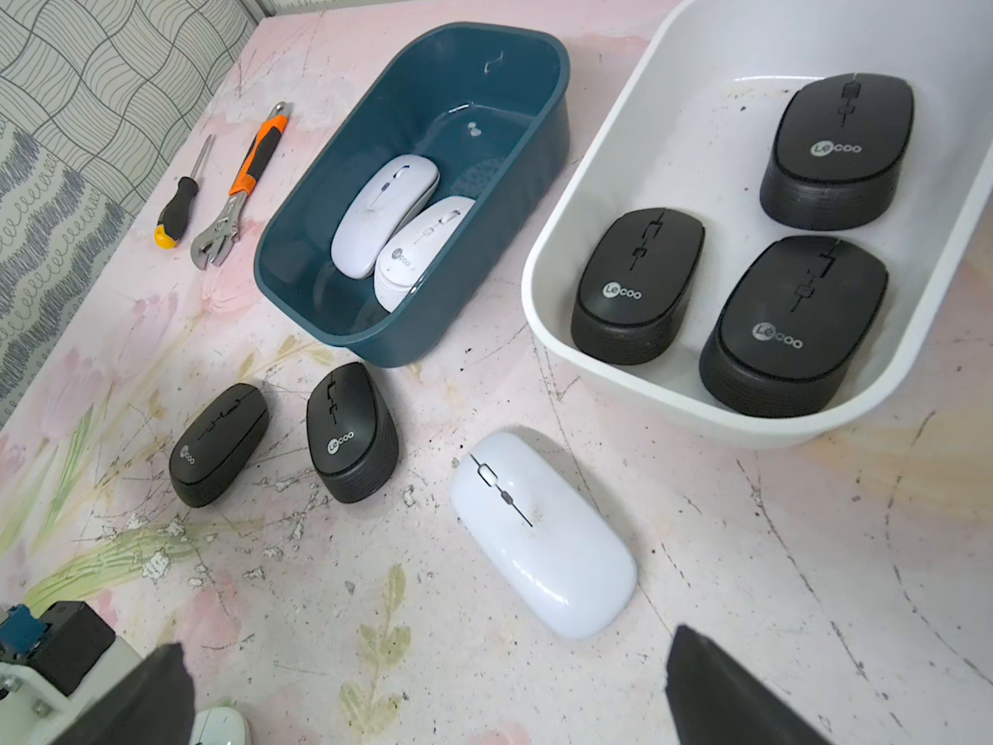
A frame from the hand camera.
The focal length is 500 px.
[request] Which side of the photo is the white storage box located at (953,19) on, right or left?
[reply] Right
[request] Is the claim 'the white storage box located at (953,19) is not on the left side of the photo' correct?
[reply] Yes
